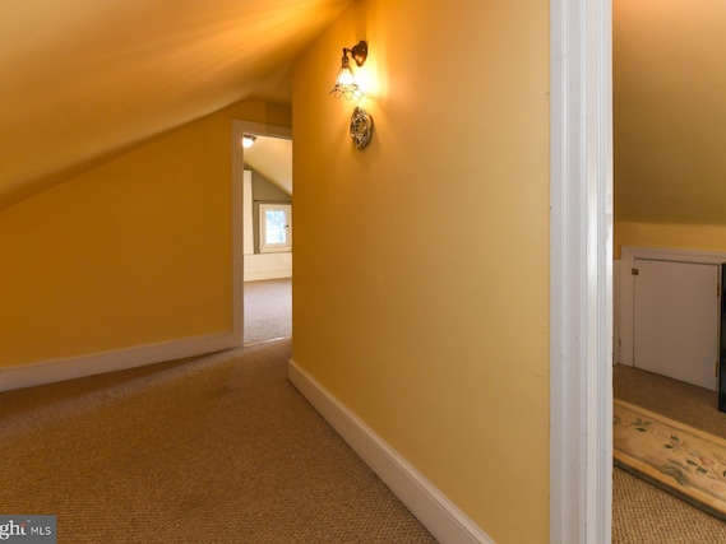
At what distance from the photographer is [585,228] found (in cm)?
88

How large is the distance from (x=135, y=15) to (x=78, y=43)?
0.55 ft

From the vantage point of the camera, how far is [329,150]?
7.06ft

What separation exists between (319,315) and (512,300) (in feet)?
4.83

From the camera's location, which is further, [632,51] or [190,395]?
[190,395]

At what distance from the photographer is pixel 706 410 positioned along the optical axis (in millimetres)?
2175

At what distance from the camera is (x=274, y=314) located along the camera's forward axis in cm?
505

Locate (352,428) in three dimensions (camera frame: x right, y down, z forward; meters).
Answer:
(-0.05, 0.79, 1.93)

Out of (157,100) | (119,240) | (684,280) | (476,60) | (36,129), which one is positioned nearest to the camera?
(476,60)

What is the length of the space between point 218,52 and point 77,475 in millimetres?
1983

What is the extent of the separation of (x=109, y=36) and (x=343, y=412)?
1798mm

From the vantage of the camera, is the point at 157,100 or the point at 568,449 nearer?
the point at 568,449

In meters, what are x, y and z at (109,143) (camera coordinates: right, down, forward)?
(-1.49, -0.76, 2.29)

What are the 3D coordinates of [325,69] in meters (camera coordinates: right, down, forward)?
(-0.21, -1.16, 2.17)

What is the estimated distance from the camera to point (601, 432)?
3.05 feet

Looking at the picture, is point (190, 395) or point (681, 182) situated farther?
point (190, 395)

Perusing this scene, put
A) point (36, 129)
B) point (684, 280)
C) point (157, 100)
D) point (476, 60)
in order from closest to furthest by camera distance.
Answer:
1. point (476, 60)
2. point (36, 129)
3. point (157, 100)
4. point (684, 280)

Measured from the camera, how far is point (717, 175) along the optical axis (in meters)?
1.95

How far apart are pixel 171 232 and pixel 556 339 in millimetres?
3201

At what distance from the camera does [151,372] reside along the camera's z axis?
9.93 feet

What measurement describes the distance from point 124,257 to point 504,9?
10.3ft

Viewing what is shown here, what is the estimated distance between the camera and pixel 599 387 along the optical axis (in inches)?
36.6

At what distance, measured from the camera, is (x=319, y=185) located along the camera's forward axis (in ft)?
7.56
